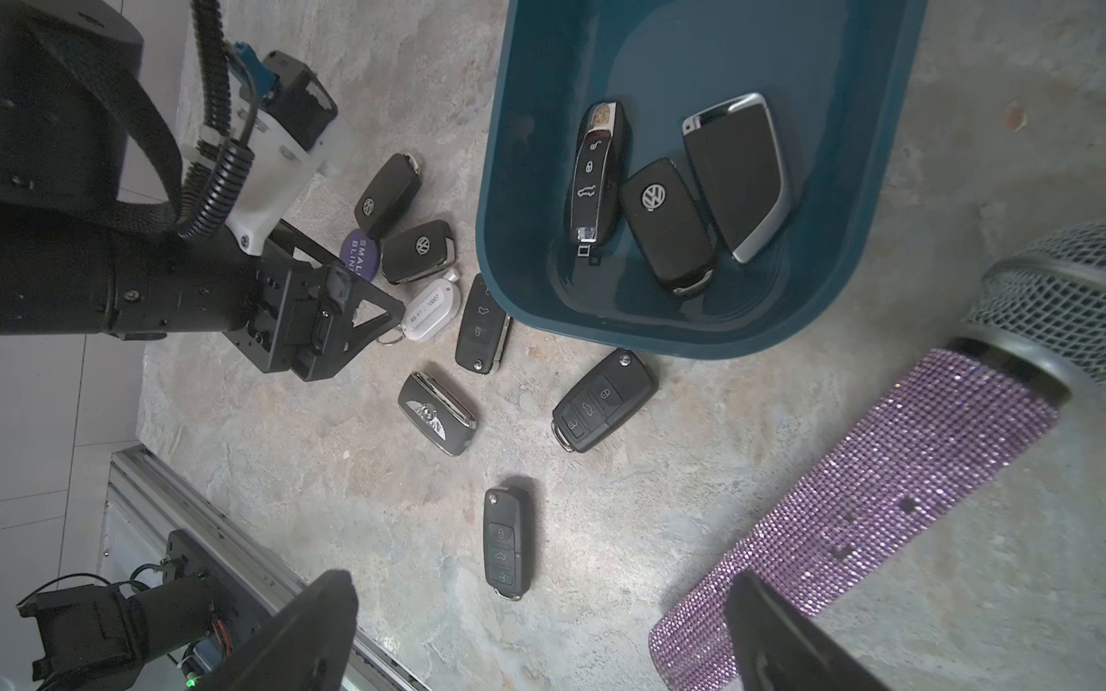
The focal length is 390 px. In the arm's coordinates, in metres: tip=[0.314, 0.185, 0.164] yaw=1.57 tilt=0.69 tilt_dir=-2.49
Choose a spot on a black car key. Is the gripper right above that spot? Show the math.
Black car key: at (616, 387)
Spot straight below the gripper: (655, 470)
Error right in the picture ≈ -0.017 m
Error up in the picture ≈ 0.046 m
Picture right, in the arm's axes = (cos(yaw), sin(yaw)) = (cos(1.57), sin(1.57)) = (0.001, 1.000)
Picture up, in the arm's axes = (-sin(yaw), cos(yaw)) = (-1.000, 0.001)
Move = error right × picture right + error up × picture up = -0.017 × (0.001, 1.000) + 0.046 × (-1.000, 0.001) = (-0.046, -0.017) m
Target = tip + move = (0.314, 0.185) + (-0.046, -0.017) = (0.268, 0.168) m
Length of the move = √((-0.046)² + (-0.017)²) = 0.049 m
Lined up (within 0.02 m)? 0.049 ≥ 0.02, so no
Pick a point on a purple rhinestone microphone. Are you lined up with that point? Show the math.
Purple rhinestone microphone: at (977, 401)
Spot straight below the gripper: (655, 470)
Error right in the picture ≈ 0.122 m
Error up in the picture ≈ 0.042 m
Picture right, in the arm's axes = (cos(yaw), sin(yaw)) = (cos(1.57), sin(1.57)) = (0.001, 1.000)
Picture up, in the arm's axes = (-sin(yaw), cos(yaw)) = (-1.000, 0.001)
Move = error right × picture right + error up × picture up = 0.122 × (0.001, 1.000) + 0.042 × (-1.000, 0.001) = (-0.042, 0.122) m
Target = tip + move = (0.314, 0.185) + (-0.042, 0.122) = (0.272, 0.307) m
Length of the move = √((-0.042)² + 0.122²) = 0.129 m
Lined up (within 0.02 m)? 0.129 ≥ 0.02, so no
